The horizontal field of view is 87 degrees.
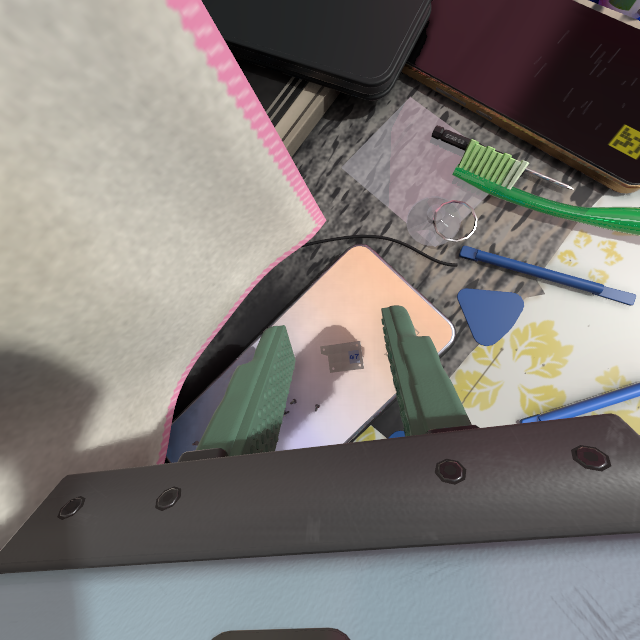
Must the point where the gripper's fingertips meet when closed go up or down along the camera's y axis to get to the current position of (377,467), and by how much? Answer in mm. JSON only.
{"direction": "down", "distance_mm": 19}

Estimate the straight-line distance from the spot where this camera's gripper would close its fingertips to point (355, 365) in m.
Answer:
0.030

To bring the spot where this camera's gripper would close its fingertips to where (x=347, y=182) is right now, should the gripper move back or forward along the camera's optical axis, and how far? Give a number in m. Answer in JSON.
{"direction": "forward", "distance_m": 0.047}

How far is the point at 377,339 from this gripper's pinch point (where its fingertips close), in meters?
0.032

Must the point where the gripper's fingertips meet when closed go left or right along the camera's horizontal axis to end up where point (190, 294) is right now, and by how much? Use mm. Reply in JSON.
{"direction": "left", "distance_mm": 56}

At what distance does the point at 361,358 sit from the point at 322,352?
0.021 metres

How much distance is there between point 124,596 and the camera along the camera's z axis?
47 mm

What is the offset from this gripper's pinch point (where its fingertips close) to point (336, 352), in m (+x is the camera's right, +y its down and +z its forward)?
(0.001, 0.010, 0.025)

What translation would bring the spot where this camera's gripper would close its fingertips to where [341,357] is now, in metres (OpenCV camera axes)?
(0.004, 0.013, 0.024)

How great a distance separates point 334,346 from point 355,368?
16 mm

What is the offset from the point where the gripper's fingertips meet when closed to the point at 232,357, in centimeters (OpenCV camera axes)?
(-5.9, 1.5, 4.5)

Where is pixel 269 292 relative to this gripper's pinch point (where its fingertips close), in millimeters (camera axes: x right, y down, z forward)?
(-37, -23, 47)

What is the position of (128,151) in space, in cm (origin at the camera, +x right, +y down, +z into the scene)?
(-4.2, -3.7, 7.4)

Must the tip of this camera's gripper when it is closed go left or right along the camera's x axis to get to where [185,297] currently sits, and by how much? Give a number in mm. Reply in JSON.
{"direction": "left", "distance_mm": 57}

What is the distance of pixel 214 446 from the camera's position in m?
0.089

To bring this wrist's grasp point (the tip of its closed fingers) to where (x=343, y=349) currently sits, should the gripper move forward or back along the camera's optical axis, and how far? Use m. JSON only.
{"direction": "forward", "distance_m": 0.024}

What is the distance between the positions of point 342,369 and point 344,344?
0.043 ft

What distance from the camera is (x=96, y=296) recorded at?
0.290 ft

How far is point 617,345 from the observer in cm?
16.3

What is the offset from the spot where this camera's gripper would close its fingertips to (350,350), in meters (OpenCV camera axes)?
(0.009, 0.009, 0.023)
